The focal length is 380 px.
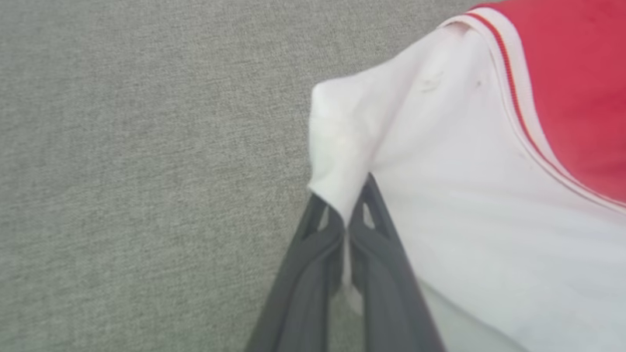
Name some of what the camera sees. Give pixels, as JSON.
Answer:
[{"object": "red-and-white striped band", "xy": [520, 93]}]

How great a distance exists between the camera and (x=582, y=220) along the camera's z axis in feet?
0.41

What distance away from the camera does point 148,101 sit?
17.9 centimetres

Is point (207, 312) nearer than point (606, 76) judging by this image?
Yes

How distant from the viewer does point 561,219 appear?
0.416 feet

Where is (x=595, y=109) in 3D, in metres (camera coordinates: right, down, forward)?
(0.126, -0.030, 0.153)

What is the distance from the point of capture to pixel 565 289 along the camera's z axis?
0.12 metres

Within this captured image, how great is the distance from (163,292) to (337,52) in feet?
0.43

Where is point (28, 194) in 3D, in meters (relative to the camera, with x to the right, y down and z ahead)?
(-0.110, 0.007, 0.157)

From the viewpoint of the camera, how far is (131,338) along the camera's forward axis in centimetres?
13.1

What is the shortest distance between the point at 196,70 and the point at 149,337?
0.12 meters

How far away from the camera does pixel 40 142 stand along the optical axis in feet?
0.56

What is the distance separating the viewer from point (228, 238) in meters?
0.15

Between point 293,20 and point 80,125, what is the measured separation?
0.373 feet

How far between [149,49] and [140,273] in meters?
0.12

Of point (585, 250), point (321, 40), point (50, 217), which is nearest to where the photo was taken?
point (585, 250)

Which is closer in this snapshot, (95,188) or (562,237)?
(562,237)

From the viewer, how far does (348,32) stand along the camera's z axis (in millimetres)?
198
